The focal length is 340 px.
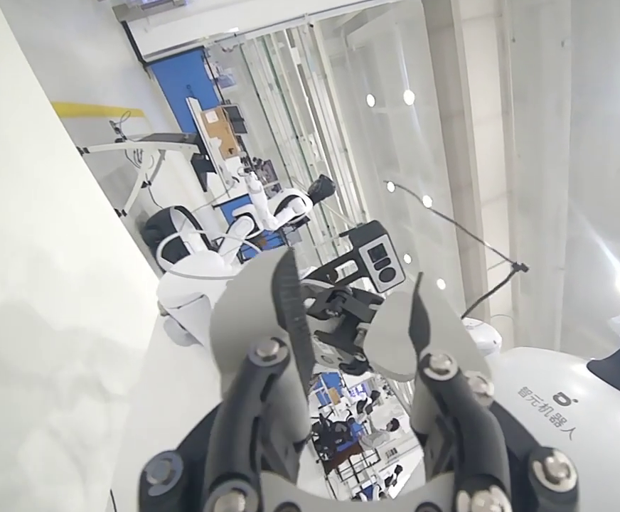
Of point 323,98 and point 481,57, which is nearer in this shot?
point 481,57

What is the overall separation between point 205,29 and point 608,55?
5.52 meters

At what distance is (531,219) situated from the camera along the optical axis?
16.678 ft

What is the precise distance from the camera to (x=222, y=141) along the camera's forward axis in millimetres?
2589

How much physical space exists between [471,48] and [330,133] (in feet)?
9.87

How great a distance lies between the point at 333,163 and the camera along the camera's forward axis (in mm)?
7204

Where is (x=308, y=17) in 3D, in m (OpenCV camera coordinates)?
(-0.037, -3.796, 5.596)

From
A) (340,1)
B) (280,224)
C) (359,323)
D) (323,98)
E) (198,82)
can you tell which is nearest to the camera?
(359,323)

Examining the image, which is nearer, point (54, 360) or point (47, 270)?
point (54, 360)

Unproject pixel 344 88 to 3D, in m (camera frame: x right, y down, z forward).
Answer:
(0.679, -3.297, 6.833)

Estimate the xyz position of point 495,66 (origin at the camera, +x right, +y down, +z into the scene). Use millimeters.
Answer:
(2733, -2841, 4811)

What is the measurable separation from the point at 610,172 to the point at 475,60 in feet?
8.08

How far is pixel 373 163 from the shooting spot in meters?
7.20

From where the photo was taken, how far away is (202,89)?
623.7 centimetres

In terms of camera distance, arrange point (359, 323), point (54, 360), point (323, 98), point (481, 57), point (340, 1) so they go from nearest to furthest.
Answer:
point (359, 323) < point (54, 360) < point (481, 57) < point (340, 1) < point (323, 98)

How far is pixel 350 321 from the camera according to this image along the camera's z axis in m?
0.24

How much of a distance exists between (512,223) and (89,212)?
245.50 inches

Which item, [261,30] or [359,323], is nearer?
[359,323]

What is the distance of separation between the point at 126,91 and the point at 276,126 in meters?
3.20

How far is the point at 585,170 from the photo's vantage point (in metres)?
4.01

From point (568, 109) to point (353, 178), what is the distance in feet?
13.30

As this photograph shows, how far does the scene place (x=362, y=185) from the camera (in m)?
7.33

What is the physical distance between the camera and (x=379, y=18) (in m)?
5.95
